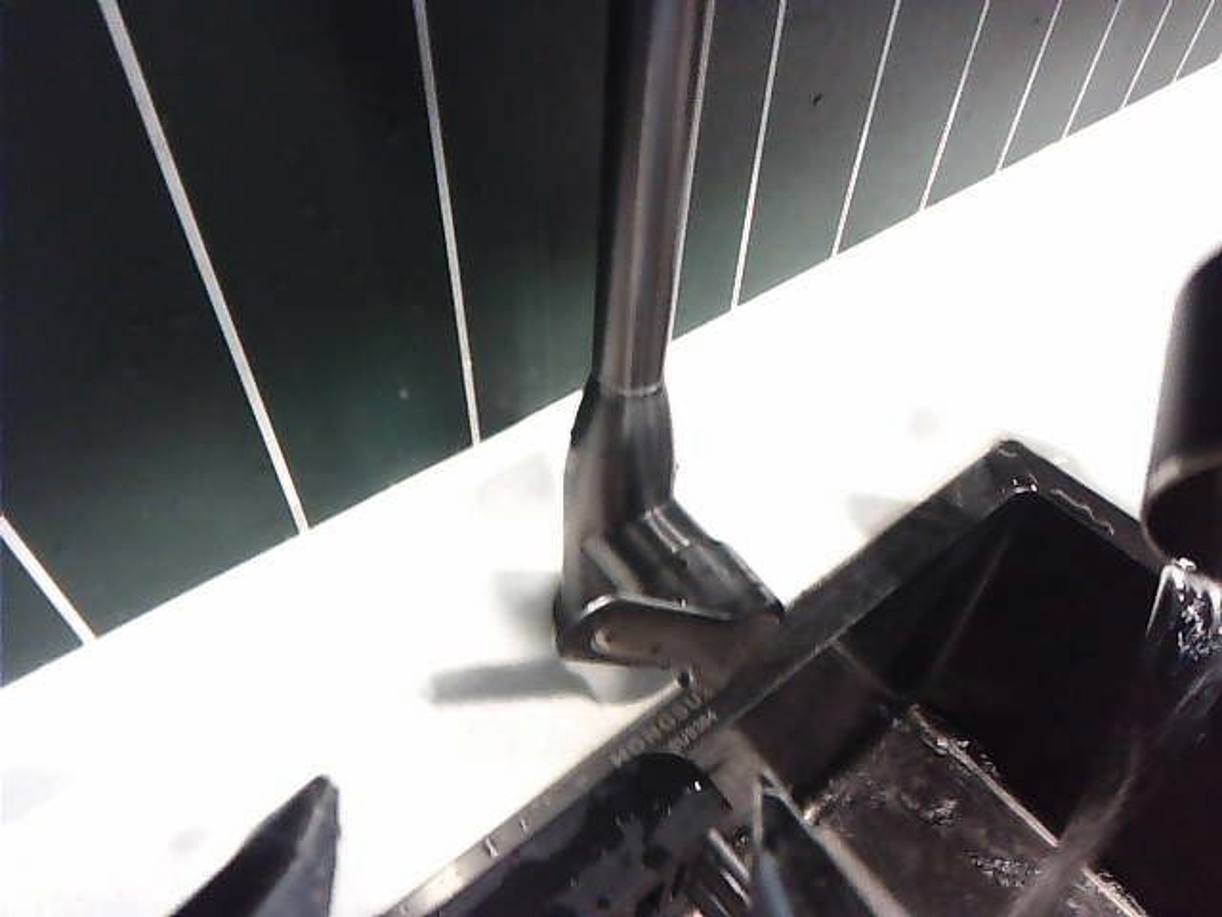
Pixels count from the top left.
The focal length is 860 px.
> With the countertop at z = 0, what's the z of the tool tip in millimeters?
232
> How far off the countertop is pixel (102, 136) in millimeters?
218
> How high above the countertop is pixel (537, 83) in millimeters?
199
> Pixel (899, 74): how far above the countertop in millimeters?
152
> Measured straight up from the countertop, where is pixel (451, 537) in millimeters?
24
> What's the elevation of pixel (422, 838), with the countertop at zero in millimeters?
0
